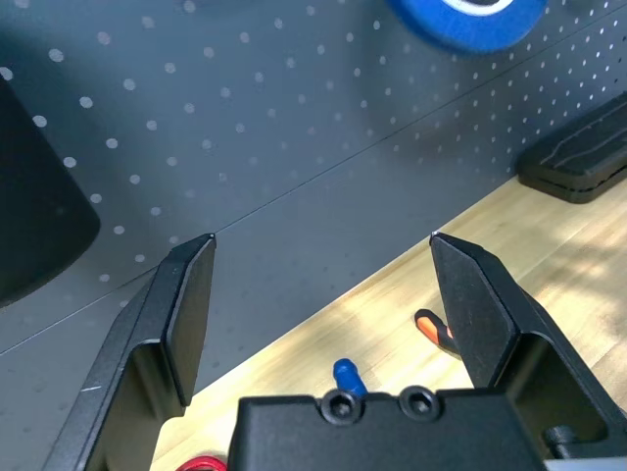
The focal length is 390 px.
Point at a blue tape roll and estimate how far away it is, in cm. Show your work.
Position in the image: (345, 370)
Edges: (336, 384), (357, 374)
Size in pixels = sqrt((357 - 336)^2 + (384 - 374)^2) = 23 px
Real size: about 1.8 cm
Distance = focal length * real size / size in pixels = 390 * 1.8 / 23 = 30.5 cm
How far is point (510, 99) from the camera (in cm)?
38.4
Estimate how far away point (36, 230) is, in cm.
13.3
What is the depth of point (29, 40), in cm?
17.5
